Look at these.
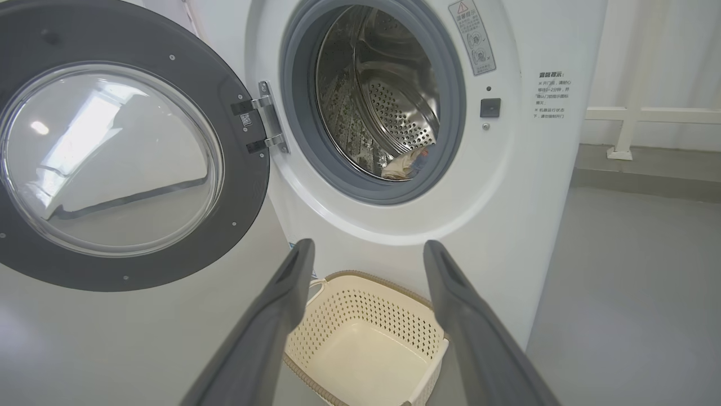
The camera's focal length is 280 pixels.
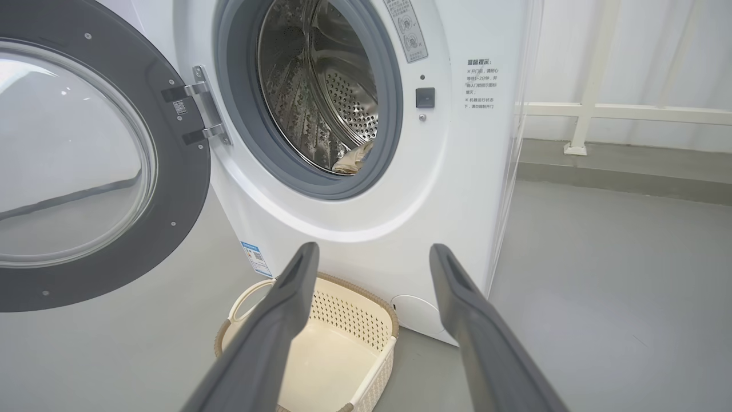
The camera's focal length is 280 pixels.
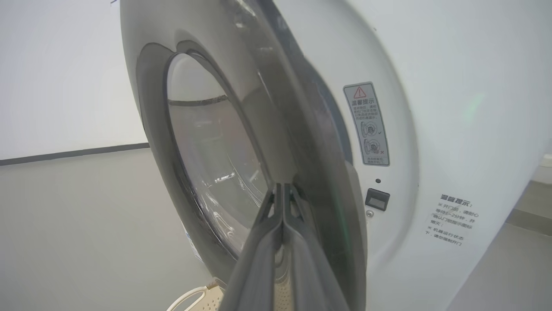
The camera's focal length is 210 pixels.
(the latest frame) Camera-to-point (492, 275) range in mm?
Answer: 589
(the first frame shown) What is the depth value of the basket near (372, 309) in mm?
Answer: 640
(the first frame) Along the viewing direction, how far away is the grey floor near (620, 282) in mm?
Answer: 641
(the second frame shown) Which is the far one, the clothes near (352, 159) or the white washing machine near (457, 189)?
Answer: clothes
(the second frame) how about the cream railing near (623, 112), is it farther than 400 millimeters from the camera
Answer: yep
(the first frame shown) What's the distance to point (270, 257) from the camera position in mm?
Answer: 966
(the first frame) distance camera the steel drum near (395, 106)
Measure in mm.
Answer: 770
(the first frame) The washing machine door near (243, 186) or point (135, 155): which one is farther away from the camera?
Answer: washing machine door near (243, 186)
